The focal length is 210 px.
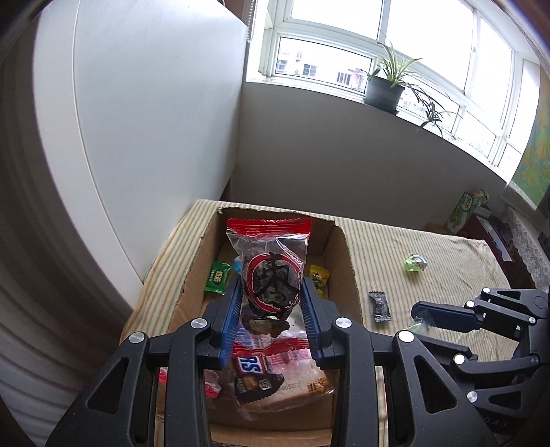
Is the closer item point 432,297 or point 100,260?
point 100,260

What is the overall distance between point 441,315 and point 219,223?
265 millimetres

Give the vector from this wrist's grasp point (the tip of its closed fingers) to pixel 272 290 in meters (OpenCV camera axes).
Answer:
(0.001, -0.004, -0.028)

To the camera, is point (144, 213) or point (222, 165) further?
point (222, 165)

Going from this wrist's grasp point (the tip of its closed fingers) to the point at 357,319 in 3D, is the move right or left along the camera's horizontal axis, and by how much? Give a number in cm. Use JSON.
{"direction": "right", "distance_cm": 8.4}

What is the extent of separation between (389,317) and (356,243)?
0.465 ft

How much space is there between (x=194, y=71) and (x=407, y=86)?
68.0cm

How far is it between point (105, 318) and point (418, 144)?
102.0 centimetres

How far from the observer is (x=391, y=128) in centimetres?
61.8

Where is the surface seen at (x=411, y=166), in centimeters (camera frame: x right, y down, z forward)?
(57.6, -25.2, 70.0)

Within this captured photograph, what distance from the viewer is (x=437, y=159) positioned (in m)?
0.655

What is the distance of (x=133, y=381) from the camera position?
0.042 m

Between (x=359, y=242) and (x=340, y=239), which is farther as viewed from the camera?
(x=359, y=242)

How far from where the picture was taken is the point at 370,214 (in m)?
0.875

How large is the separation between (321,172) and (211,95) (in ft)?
1.705

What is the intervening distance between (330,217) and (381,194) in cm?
56.7

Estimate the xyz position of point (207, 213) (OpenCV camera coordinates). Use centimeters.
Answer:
(-11.1, -2.6, 35.7)

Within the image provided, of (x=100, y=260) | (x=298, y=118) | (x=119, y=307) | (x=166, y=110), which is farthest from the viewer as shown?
(x=298, y=118)

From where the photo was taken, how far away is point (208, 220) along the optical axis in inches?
13.49

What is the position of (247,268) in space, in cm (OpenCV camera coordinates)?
(-1.2, 2.1, 10.8)

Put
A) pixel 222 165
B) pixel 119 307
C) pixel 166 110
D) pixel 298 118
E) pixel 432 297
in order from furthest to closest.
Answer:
1. pixel 298 118
2. pixel 222 165
3. pixel 432 297
4. pixel 166 110
5. pixel 119 307

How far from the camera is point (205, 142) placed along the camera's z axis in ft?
1.286

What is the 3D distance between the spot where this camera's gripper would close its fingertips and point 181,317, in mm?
104

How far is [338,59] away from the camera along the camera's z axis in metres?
1.030

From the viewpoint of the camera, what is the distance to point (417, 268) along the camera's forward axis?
0.961 ft

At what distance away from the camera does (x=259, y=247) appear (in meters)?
0.116

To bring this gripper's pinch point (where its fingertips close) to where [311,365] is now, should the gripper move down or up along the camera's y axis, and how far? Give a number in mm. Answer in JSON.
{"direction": "down", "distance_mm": 88}
